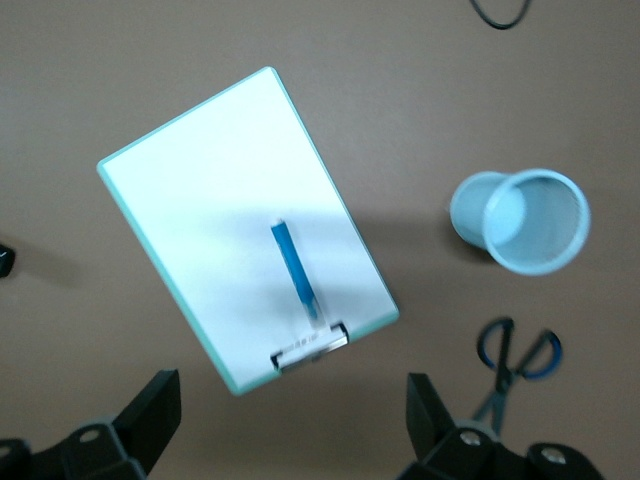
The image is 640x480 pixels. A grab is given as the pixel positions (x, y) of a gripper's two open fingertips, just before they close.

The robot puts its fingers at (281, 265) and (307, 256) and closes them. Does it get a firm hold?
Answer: Yes

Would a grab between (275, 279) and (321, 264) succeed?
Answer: Yes

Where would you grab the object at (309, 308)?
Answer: [[280, 272], [312, 261]]

